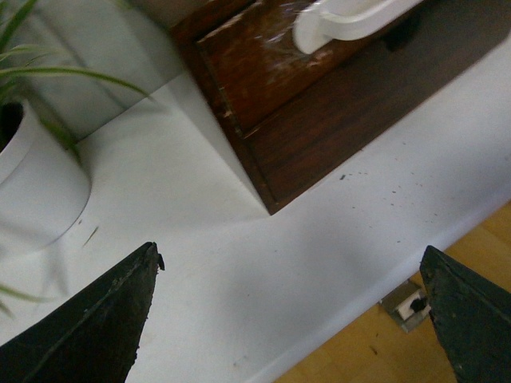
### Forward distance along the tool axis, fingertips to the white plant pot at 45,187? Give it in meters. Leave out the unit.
0.262

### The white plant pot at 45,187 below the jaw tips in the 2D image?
no

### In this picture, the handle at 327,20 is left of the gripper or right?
right

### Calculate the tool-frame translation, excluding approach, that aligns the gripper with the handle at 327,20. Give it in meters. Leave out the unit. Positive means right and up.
0.037, 0.063

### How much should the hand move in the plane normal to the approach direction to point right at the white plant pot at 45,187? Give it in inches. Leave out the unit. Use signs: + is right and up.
-10.5, -4.6

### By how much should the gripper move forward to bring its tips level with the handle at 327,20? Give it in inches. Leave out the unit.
6.2

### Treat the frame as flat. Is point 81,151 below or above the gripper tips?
above

